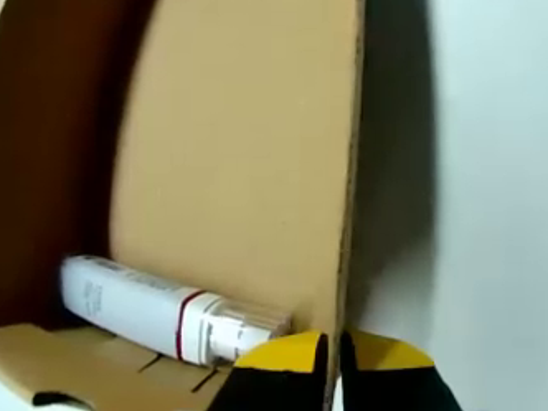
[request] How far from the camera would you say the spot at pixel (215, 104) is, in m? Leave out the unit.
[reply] 0.173
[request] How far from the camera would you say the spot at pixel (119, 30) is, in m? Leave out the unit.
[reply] 0.187
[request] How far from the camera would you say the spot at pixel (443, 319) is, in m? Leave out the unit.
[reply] 0.136
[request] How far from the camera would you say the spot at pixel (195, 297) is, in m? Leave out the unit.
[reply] 0.138
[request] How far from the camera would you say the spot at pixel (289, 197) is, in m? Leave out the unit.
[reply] 0.153
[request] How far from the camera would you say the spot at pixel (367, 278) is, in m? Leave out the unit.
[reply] 0.146
